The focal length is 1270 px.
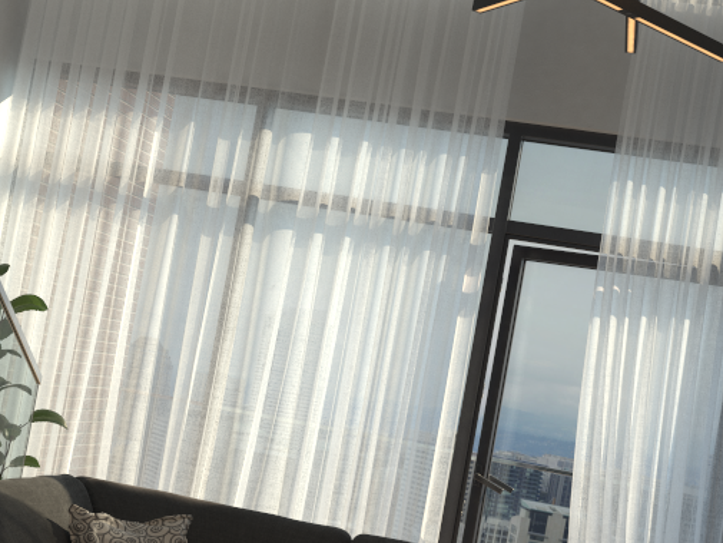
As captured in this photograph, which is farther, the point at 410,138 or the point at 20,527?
the point at 410,138

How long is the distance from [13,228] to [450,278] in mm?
2052

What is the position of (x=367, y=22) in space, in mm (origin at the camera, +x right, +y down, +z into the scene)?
(25, -1096, 5657)

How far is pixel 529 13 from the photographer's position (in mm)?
5714

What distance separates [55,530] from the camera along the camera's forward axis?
143 inches

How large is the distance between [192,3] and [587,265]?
7.03ft

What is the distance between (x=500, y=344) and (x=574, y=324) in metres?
0.35

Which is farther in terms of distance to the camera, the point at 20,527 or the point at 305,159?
the point at 305,159

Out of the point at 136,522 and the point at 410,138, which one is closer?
the point at 136,522

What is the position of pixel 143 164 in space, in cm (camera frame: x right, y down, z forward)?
(-101, -50, 591)

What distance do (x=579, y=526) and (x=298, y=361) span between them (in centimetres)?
144

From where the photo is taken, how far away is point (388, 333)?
5.64m

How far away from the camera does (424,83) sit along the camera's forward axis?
5.60 m

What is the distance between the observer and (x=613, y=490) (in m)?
5.17

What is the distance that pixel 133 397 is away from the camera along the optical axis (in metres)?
5.80

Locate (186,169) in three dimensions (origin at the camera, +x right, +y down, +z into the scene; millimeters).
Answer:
(-788, -457, 5752)

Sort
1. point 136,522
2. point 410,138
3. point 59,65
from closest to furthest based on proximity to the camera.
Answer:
point 136,522 → point 410,138 → point 59,65

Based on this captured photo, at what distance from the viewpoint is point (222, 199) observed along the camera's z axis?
5.85m

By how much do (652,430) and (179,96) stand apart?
100 inches

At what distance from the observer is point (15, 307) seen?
219 inches

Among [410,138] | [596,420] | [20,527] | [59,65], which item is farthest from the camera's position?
[59,65]

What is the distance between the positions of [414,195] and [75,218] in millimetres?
1562

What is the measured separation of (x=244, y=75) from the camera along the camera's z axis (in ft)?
19.3
